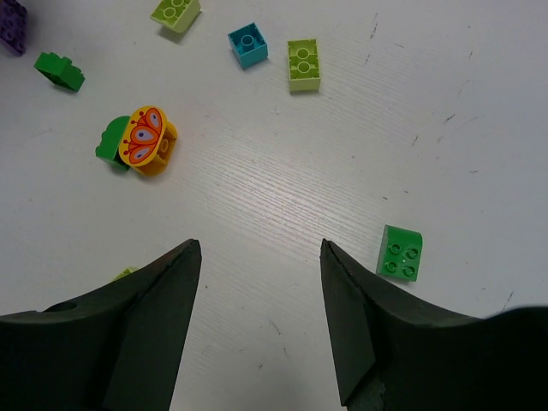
Q: If this photo were turned upside down, would the green lego seen at column 402, row 244 show up to the right or left of the orange butterfly lego seen at column 145, row 133?
A: left
Q: Going left to right through the image, is the orange butterfly lego seen at column 145, row 133 the first of the green lego seen at column 402, row 244 and the orange butterfly lego seen at column 145, row 133 you would count?
A: yes
Q: With y measured upward from the image's bottom edge, is the y of the orange butterfly lego seen at column 145, row 133 greater than the y of the green lego seen at column 402, row 244?
A: yes
